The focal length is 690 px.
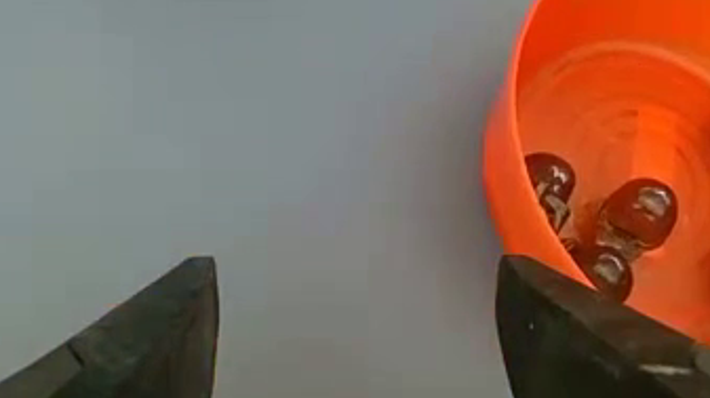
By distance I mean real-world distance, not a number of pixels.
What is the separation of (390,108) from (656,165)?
8.0 cm

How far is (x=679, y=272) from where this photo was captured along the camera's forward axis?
200mm

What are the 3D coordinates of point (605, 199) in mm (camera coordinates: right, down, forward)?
(71, 0, 202)

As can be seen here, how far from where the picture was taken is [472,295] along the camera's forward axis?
0.623 ft

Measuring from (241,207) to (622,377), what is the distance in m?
0.125

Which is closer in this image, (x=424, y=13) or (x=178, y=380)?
(x=178, y=380)

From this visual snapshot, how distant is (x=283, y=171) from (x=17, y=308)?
7.8 cm

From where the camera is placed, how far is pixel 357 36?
0.674 feet

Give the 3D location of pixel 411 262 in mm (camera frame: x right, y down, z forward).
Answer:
(15, 17, 190)

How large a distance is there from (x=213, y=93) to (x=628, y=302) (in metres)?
0.129

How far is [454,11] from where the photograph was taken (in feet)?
0.698

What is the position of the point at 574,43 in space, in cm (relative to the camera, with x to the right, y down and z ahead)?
(6.4, -4.6, 20.6)

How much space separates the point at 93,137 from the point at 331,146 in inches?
2.63

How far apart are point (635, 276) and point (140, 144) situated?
5.60 inches

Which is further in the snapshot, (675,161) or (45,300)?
(675,161)

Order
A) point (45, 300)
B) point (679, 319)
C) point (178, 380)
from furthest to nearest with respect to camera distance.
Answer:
point (679, 319) → point (45, 300) → point (178, 380)

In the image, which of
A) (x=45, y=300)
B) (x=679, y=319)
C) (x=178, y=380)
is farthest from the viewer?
(x=679, y=319)

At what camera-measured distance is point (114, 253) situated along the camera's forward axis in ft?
0.582

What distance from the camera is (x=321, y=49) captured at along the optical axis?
20.2 cm

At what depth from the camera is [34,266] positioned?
17.3 centimetres

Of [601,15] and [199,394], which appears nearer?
[199,394]

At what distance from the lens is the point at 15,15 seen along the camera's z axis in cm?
19.0

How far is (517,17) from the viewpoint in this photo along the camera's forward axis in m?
0.216
